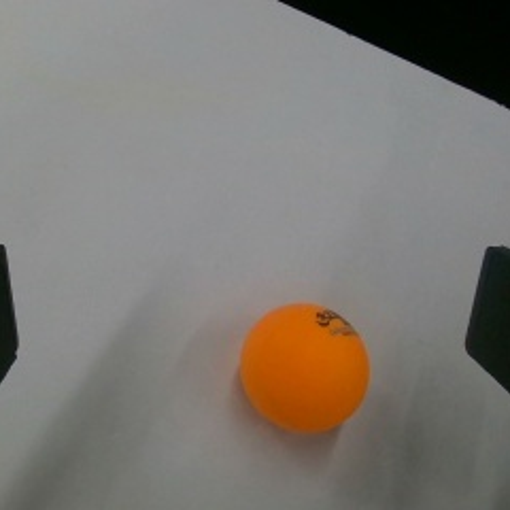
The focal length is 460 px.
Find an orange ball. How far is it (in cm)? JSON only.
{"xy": [304, 360], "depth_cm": 13.4}
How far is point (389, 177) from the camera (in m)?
0.224
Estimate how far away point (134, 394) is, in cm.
15.5
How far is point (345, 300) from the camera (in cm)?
18.6
